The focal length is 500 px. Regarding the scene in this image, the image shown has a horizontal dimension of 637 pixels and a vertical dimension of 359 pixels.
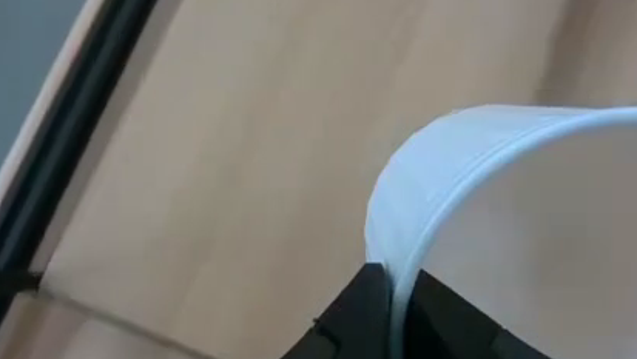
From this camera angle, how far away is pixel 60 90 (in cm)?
31.0

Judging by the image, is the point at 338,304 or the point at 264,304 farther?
the point at 264,304

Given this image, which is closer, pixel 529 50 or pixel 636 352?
pixel 636 352

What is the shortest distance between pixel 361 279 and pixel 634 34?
13.30 inches

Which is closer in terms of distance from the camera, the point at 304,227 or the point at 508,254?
the point at 508,254

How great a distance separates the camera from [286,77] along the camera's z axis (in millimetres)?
296

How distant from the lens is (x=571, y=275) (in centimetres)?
14.8

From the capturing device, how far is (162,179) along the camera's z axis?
0.297m

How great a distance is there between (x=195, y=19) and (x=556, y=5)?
0.713 ft

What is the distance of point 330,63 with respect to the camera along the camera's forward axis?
0.293 meters

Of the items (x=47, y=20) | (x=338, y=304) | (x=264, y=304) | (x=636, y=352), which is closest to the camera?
(x=338, y=304)

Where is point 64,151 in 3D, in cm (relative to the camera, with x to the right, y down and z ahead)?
(-15.0, -1.6, 30.2)

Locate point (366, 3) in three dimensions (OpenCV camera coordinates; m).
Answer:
(0.029, -0.104, 0.299)

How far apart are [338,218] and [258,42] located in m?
0.117

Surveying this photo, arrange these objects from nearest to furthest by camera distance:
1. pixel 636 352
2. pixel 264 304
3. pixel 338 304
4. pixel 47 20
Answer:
pixel 338 304 < pixel 636 352 < pixel 264 304 < pixel 47 20

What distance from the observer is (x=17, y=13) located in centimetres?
130.6

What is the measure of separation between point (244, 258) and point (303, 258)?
33 mm

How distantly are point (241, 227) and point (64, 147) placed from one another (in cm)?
11.8

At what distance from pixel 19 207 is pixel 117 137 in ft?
0.217

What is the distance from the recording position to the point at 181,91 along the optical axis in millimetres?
307

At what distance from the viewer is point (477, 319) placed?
0.248 ft

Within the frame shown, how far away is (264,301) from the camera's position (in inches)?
10.62

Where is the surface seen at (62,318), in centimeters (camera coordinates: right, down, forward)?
(-15.1, 8.2, 29.9)
